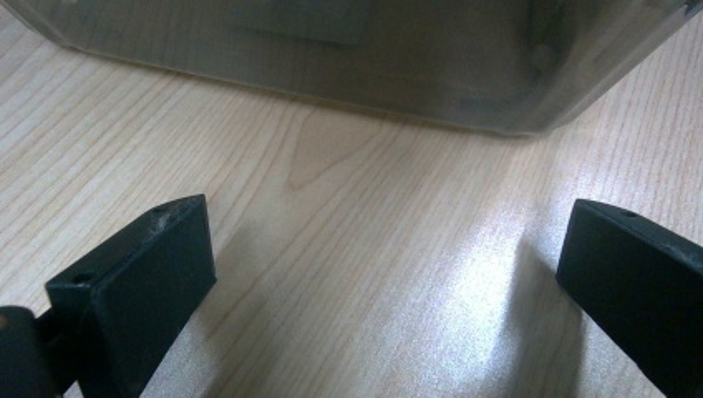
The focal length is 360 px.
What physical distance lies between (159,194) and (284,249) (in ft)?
0.136

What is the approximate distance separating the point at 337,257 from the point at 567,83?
0.073 metres

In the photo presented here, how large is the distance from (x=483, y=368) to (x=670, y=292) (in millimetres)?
42

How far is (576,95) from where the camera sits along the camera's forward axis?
0.290 ft

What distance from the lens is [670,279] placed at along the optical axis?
60 millimetres

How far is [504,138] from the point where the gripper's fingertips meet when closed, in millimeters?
48

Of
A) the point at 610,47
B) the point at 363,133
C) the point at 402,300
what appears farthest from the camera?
the point at 363,133

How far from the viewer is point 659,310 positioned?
0.205 ft

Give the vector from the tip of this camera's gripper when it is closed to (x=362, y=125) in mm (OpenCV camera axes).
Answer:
(-6, -31, 3)

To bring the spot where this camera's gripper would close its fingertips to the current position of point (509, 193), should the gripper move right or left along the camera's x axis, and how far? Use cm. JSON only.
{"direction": "right", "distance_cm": 3.7}

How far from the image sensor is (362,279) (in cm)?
9.5

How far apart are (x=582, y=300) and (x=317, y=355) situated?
0.204 feet

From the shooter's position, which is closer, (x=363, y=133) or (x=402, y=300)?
(x=402, y=300)

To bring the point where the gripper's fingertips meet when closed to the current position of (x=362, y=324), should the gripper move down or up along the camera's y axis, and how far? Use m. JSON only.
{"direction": "down", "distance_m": 0.024}

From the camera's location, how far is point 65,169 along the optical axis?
109 millimetres

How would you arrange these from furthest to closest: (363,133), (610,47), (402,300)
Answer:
(363,133) > (402,300) > (610,47)

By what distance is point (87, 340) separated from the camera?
0.054 metres

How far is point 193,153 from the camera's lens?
112 millimetres

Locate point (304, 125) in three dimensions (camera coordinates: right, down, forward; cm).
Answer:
(-1.5, -2.4, 11.6)

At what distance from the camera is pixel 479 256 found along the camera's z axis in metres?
0.098

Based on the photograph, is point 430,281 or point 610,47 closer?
point 610,47

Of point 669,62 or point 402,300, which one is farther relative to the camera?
point 669,62

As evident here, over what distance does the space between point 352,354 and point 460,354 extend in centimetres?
2.6

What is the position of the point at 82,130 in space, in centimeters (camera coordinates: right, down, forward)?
(-8.7, -2.2, 11.5)

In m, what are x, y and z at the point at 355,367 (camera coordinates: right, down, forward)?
(0.001, 0.040, 0.086)

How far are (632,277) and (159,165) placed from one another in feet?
0.400

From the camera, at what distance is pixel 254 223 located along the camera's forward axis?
0.334ft
